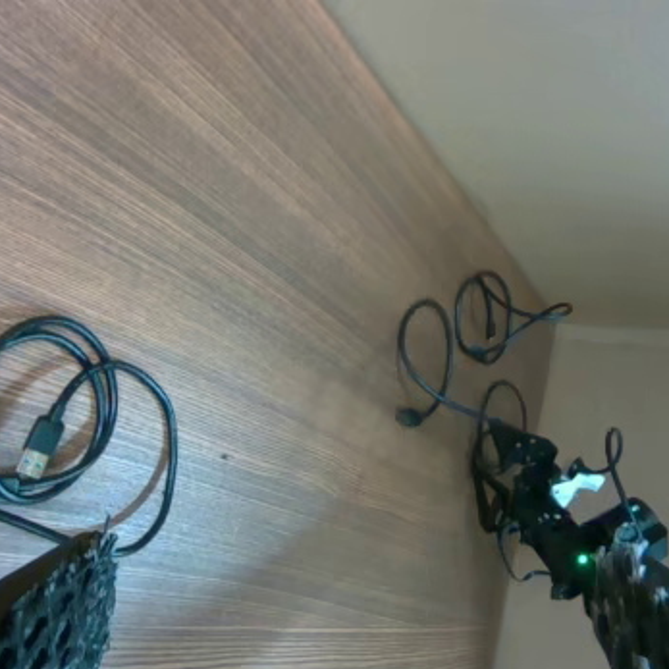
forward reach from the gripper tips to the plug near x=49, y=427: 21.0 centimeters
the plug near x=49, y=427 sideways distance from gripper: left 16.9 centimeters
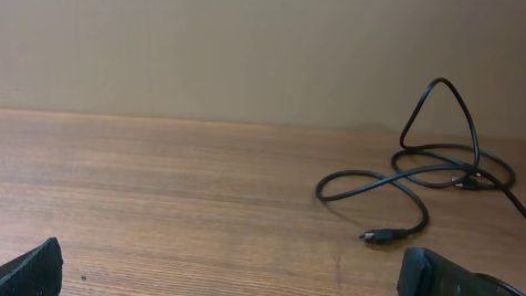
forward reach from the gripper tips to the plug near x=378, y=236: 21.9 centimeters
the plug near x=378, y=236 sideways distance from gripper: right 14.5 centimeters
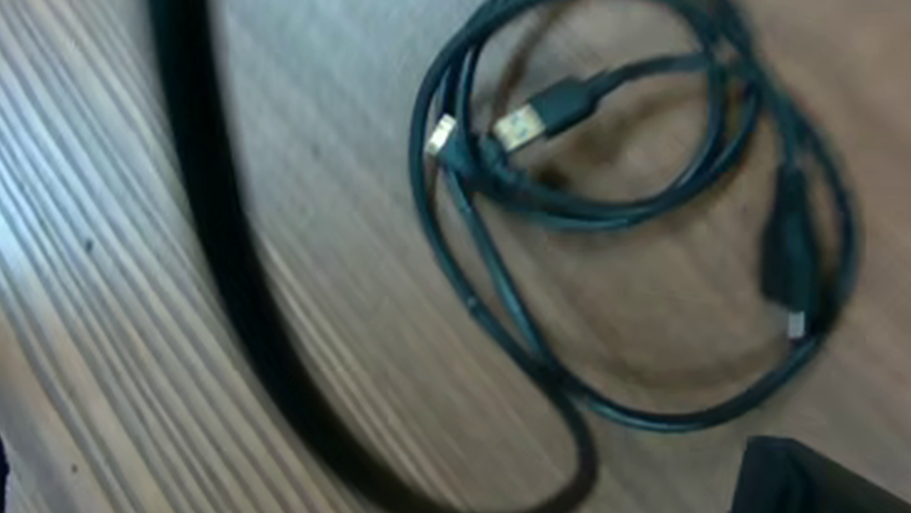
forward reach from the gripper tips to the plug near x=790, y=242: 15.0 centimeters
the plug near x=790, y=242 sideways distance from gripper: right 12.8 centimeters
